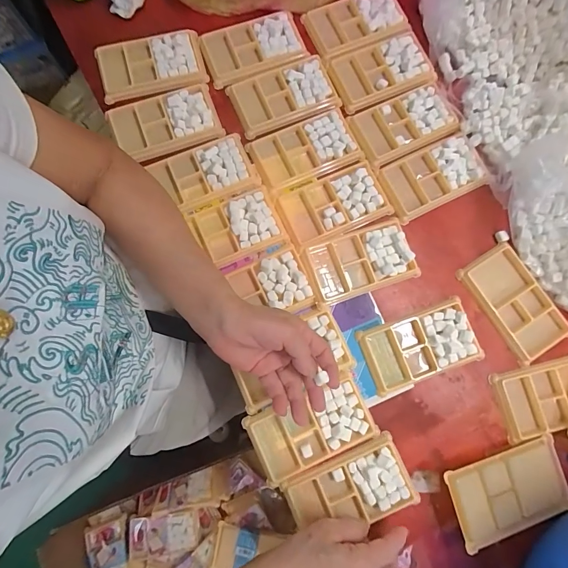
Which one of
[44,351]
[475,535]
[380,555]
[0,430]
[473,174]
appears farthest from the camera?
[473,174]

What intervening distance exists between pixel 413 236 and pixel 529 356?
0.199 meters

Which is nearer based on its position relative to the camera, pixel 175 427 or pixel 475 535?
pixel 475 535

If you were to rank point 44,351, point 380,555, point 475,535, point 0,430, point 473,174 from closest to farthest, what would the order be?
point 0,430, point 44,351, point 380,555, point 475,535, point 473,174

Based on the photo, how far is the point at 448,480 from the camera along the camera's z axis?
391mm

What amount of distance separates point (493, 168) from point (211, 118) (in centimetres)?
36.8

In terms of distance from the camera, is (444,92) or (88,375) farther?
(444,92)

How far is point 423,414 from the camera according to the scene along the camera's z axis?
0.424m

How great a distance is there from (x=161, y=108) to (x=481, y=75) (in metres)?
0.437

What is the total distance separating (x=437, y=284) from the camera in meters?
0.453

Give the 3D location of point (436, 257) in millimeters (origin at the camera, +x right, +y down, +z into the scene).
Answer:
(195, -34, 461)

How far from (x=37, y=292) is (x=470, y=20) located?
62.2cm

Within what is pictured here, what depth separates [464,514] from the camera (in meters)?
0.386

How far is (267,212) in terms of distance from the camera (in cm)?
44.7

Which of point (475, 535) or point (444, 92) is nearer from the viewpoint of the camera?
point (475, 535)

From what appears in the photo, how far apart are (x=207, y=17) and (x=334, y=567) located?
2.215 ft

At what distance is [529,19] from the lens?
493 mm

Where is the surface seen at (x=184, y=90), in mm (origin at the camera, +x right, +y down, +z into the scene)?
(-131, -253, 472)

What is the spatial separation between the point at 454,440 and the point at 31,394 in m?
0.422

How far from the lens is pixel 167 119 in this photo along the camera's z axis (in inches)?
18.53

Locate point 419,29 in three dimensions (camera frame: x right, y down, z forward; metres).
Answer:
(0.195, -0.366, 0.518)

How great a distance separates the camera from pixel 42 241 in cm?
25.1

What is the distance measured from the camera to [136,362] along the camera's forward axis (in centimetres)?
37.8
